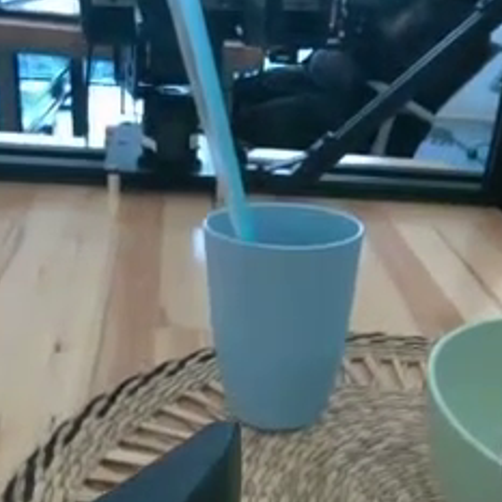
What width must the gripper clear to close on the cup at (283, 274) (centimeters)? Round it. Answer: It's about 7 cm across.
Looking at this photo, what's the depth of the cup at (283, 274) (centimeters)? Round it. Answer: 32 cm or so.
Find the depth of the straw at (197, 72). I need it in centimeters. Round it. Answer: Roughly 28 cm from the viewpoint.
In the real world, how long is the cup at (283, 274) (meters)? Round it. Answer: Roughly 0.12 m.
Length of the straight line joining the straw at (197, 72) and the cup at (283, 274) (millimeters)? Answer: Around 92 mm.
